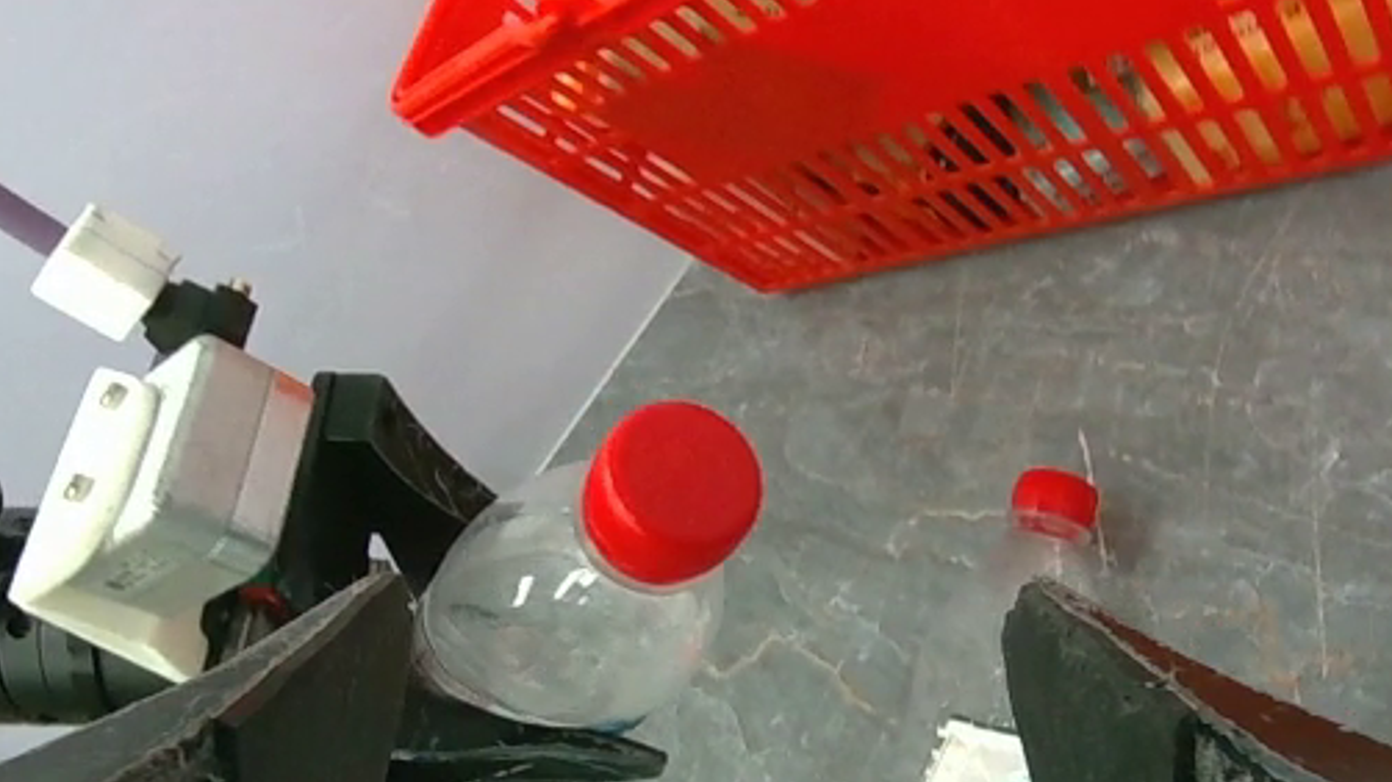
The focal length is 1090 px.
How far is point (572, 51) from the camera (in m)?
0.43
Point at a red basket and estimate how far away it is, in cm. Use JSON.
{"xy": [985, 29], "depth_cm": 38.2}
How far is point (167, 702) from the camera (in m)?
0.10
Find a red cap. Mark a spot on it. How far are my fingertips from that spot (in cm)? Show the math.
Where the fingertips would meet: at (703, 603), depth ~ 14.9 cm
Red cap: at (672, 492), depth ~ 19.4 cm
Forward = object depth - fingertip depth = 19.4 - 14.9 = 4.5 cm
Right of the fingertips ~ -0.6 cm
Down from the fingertips ~ -1.5 cm
Straight-line distance = sqrt(forward**2 + right**2 + down**2) = sqrt(4.5**2 + (-0.6)**2 + (-1.5)**2) = 4.8 cm
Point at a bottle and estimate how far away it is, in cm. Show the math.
Pixel: (572, 603)
Edge pixels: (486, 510), (717, 613)
Span in pixels = sqrt((717 - 486)**2 + (613 - 510)**2) = 253 px
Actual span ~ 5.9 cm
Distance = focal length * actual span / span in pixels = 1090 * 5.9 / 253 = 25.4 cm
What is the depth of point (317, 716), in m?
0.12
